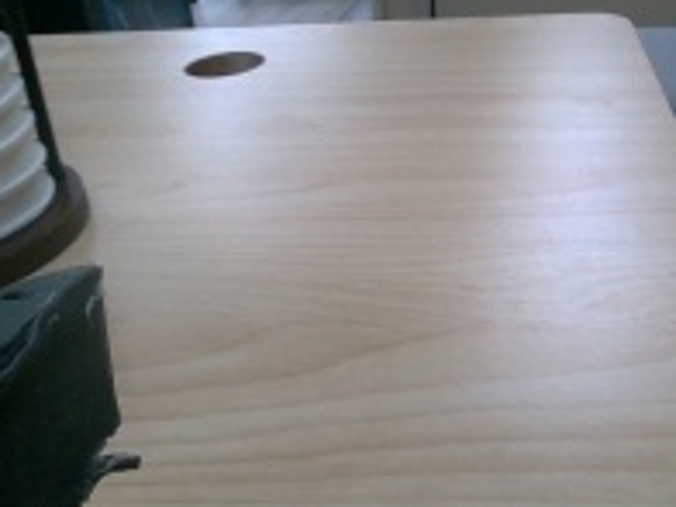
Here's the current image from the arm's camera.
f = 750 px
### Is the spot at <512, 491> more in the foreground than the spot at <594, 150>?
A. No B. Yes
B

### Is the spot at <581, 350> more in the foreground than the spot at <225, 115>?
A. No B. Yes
B

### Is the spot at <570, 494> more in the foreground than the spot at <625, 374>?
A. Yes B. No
A

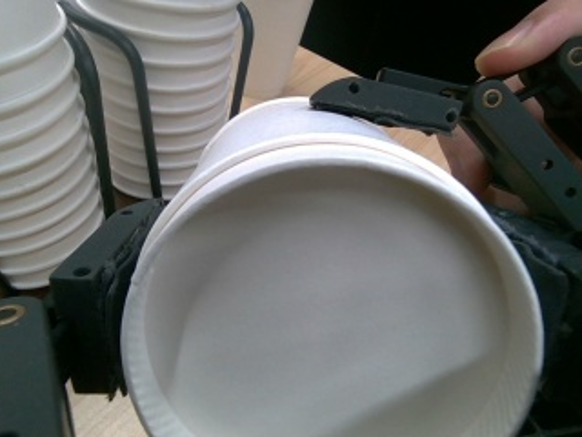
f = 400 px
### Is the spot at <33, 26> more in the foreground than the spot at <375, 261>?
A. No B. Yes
A

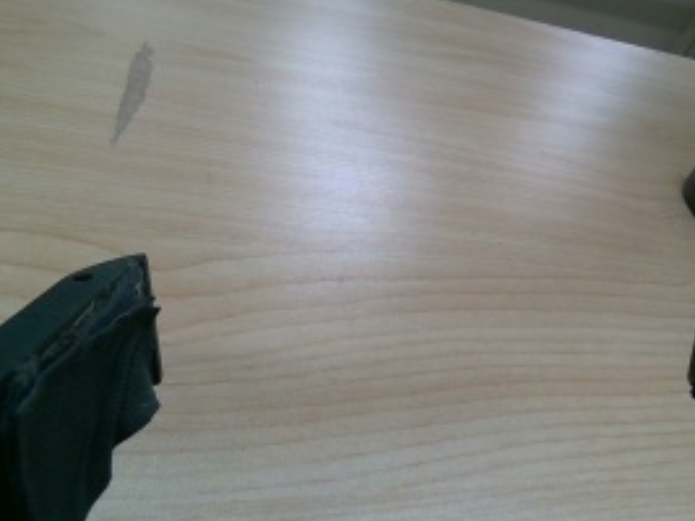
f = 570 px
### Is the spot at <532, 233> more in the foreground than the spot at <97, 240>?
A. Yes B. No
B

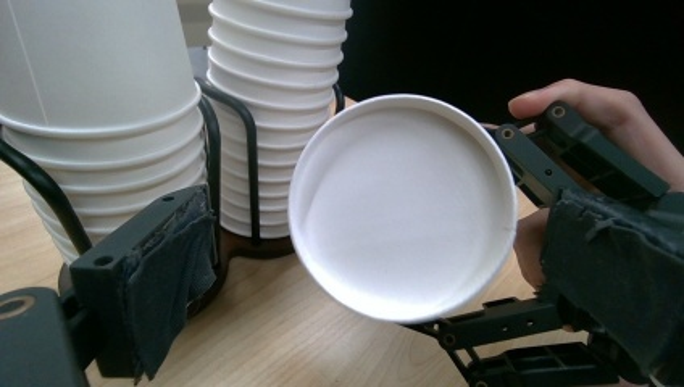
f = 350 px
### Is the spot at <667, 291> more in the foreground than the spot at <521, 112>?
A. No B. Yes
B

